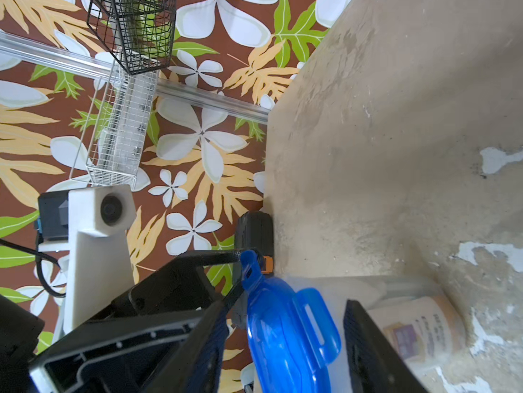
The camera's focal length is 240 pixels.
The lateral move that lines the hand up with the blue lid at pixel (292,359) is 0.5 centimetres to the right.
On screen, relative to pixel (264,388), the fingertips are higher.
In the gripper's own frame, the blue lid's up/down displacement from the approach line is 6.8 centimetres down.
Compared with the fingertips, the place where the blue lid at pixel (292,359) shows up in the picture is lower.
